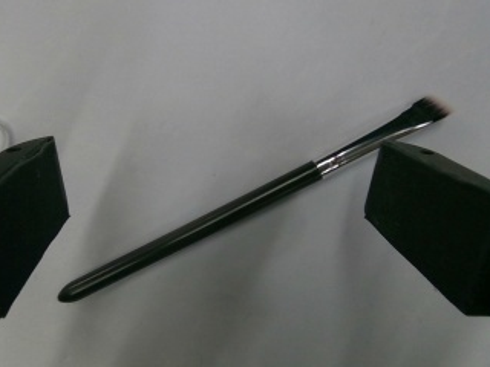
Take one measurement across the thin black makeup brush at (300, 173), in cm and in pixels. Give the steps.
Actual span ≈ 15.9 cm
Edge pixels: (58, 295), (440, 104)
Span in the image = √((440 - 58)² + (295 - 104)²) = 427 px
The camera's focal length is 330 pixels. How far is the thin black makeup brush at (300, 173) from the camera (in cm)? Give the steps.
Depth = focal length · actual span / span in the image = 330 · 15.9 / 427 = 12.3 cm
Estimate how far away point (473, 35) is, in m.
0.119
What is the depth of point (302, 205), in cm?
12.3
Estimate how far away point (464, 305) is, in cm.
6.5
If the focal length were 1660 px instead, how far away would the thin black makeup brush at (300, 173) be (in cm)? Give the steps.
Depth = focal length · actual span / span in the image = 1660 · 15.9 / 427 = 61.8 cm
